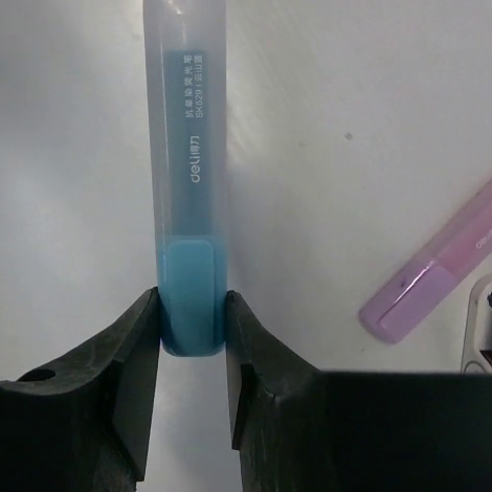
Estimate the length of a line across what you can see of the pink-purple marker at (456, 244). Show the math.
True size ≈ 2.3 cm
Edges: (441, 229), (477, 265)
Size in the image = √((477 - 441)² + (265 - 229)²) = 51 px
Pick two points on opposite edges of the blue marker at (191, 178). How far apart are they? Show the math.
True size ≈ 2.2 cm
Edges: (152, 178), (223, 178)
Size in the image = 223 - 152 = 71 px
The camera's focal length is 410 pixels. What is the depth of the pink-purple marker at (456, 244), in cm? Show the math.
Depth = focal length × true size / size in the image = 410 × 2.3 / 51 = 18.5 cm
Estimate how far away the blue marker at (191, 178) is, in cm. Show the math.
Depth = focal length × true size / size in the image = 410 × 2.2 / 71 = 12.7 cm
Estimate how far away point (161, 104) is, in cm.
12.0
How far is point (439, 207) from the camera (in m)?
0.200
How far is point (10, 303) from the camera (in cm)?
21.7
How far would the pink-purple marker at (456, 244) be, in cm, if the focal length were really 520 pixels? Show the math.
Depth = focal length × true size / size in the image = 520 × 2.3 / 51 = 23.5 cm
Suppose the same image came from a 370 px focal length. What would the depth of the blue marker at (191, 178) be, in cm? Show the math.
Depth = focal length × true size / size in the image = 370 × 2.2 / 71 = 11.5 cm
